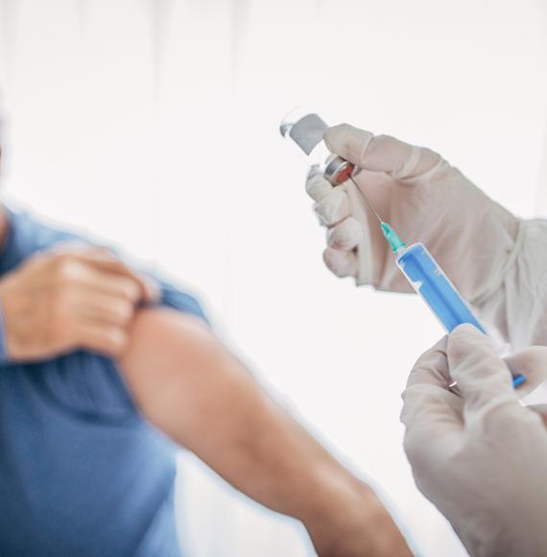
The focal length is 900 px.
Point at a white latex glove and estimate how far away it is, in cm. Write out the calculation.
Position in the image: (411, 214)
Opposite edges: (311, 174), (509, 258)
Size in pixels = √((509 - 311)² + (258 - 174)²) = 215 px
Physical size ≈ 11.0 cm
Distance = focal length · physical size / size in pixels = 900 · 11.0 / 215 = 46.0 cm
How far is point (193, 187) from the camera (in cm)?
49.3
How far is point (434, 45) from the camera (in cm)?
47.9
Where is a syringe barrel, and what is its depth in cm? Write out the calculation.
Position in the image: (435, 287)
Opposite edges: (403, 248), (485, 333)
Size in pixels = √((485 - 403)² + (333 - 248)²) = 118 px
Physical size ≈ 5.2 cm
Distance = focal length · physical size / size in pixels = 900 · 5.2 / 118 = 39.7 cm
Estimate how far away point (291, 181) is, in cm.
49.5
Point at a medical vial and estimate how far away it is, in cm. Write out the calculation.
Position in the image: (315, 145)
Opposite edges: (289, 112), (344, 181)
Size in pixels = √((344 - 289)² + (181 - 112)²) = 88 px
Physical size ≈ 4.2 cm
Distance = focal length · physical size / size in pixels = 900 · 4.2 / 88 = 43.0 cm
